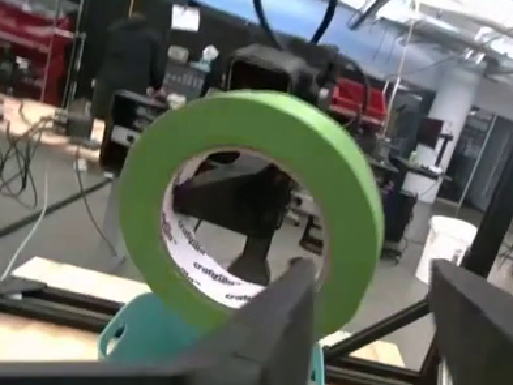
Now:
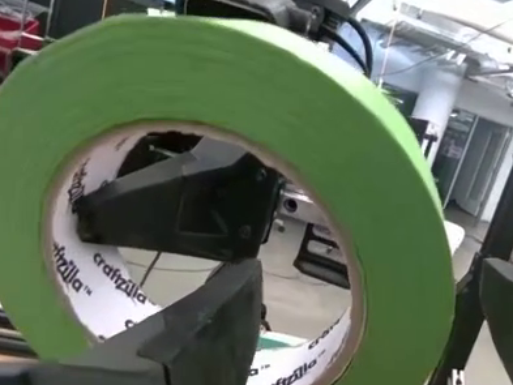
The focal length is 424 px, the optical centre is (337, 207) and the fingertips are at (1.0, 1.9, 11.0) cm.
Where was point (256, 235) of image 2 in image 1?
[273, 221]
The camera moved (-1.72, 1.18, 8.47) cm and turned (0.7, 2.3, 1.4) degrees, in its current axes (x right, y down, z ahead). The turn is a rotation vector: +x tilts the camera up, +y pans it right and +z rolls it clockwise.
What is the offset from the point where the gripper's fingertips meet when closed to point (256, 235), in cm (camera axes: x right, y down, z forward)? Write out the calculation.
Match in image 1: (273, 221)
Lens distortion: small
Corrected for the turn = (273, 221) rotated by (-0.7, -2.3, -1.4) degrees = (256, 228)
Parallax in y = 228 - 235 = -7 px, too small to triangulate
Estimated depth ≈ 17.1 cm
Right of the camera = (x - centre x) * depth / focal length = (256 - 337) * 17.1 / 424 = -3.3 cm
Down from the camera = (y - centre y) * depth / focal length = (235 - 207) * 17.1 / 424 = 1.1 cm
Offset = (right, down, depth) - fingertips = (-3.3, 1.1, 17.1) - (1.0, 1.9, 11.0) = (-4.3, -0.8, 6.1) cm
Would closing now pinch that exact spot? no
